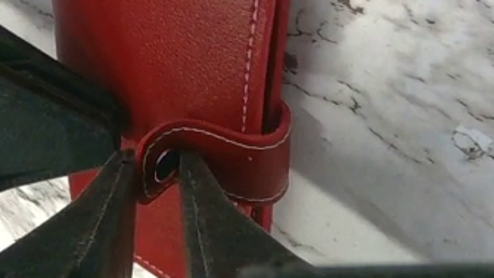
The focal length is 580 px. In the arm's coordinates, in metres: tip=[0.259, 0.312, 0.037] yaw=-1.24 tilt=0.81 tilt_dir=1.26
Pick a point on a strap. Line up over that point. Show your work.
Strap: at (245, 158)
Going straight down, the gripper lands at: (160, 164)
Offset right in the image ≈ 0.023 m
Offset up in the image ≈ 0.007 m
Image right, in the arm's axes = (cos(yaw), sin(yaw)) = (cos(-1.24), sin(-1.24)) = (0.325, -0.946)
Image up, in the arm's axes = (-sin(yaw), cos(yaw)) = (0.946, 0.325)
Move = offset right × image right + offset up × image up = 0.023 × (0.325, -0.946) + 0.007 × (0.946, 0.325) = (0.014, -0.019) m
New position = tip + move = (0.259, 0.312) + (0.014, -0.019) = (0.273, 0.293) m
Length of the move = √(0.014² + (-0.019)²) = 0.024 m
Lined up before moving (within 0.02 m)? 0.024 ≥ 0.02, so no
